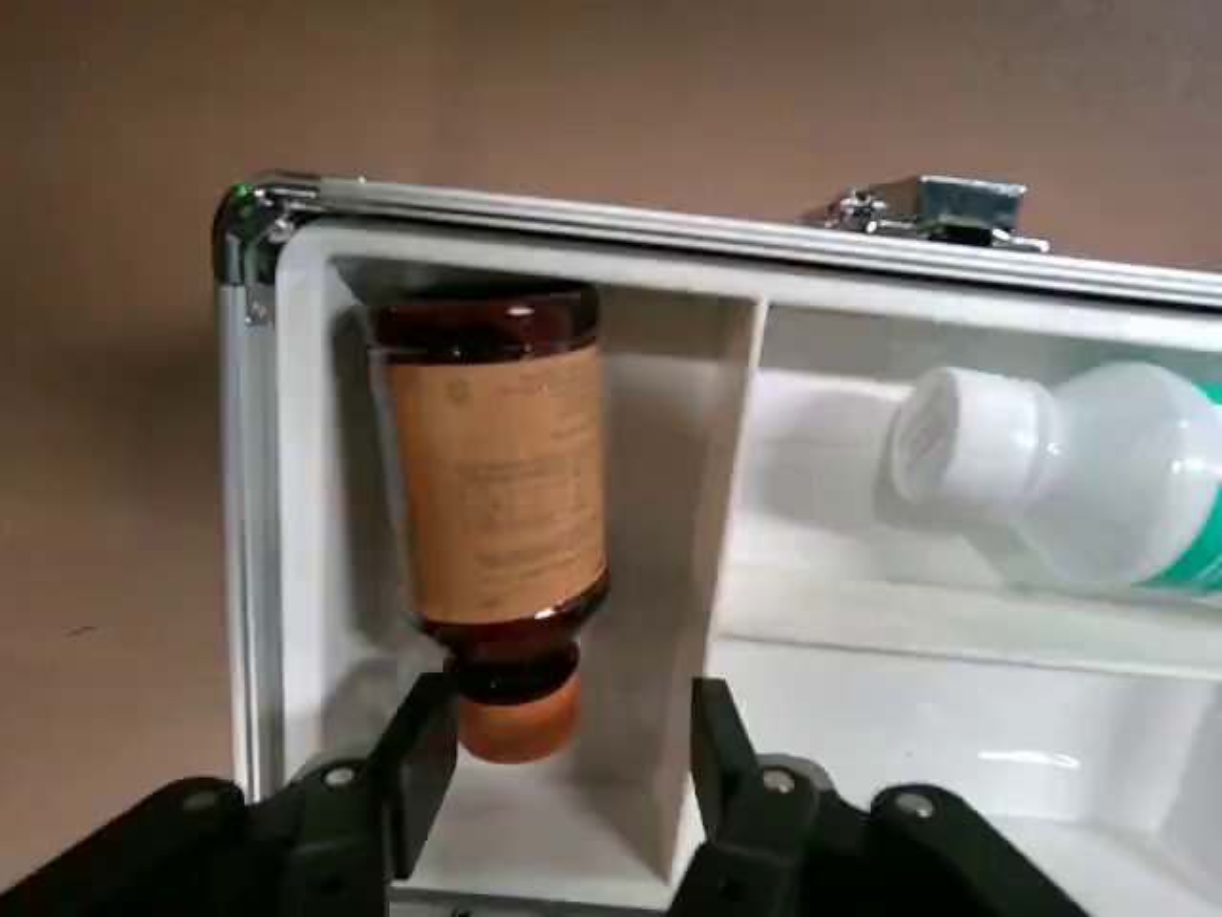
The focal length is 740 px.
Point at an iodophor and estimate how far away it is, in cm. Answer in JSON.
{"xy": [495, 488], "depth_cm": 12.5}
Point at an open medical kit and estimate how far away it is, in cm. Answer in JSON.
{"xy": [268, 480], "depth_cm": 13.6}
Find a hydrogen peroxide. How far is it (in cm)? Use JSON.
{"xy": [1070, 480], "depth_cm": 13.9}
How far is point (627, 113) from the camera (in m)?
0.228
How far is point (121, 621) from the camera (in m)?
0.273
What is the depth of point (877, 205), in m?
0.138
